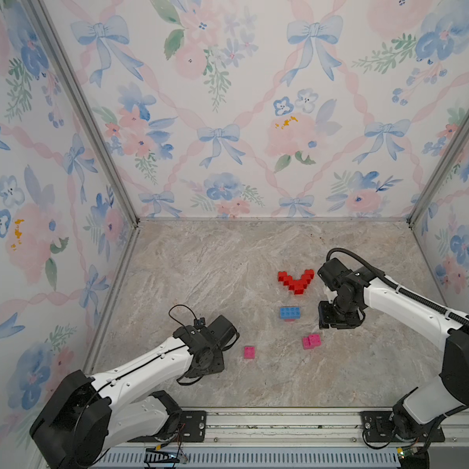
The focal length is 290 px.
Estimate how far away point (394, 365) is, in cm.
86.3
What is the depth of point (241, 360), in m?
0.869
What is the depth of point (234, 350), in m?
0.883
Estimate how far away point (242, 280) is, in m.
1.044
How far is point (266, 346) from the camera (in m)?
0.895
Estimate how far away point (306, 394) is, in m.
0.813
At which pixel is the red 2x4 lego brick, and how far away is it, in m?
(294, 284), 1.009 m
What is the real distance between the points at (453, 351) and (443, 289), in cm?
74.5
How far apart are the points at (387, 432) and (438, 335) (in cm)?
42.0
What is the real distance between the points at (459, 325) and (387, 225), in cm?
81.3
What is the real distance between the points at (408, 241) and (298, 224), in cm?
44.2
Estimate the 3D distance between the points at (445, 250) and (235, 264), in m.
0.773
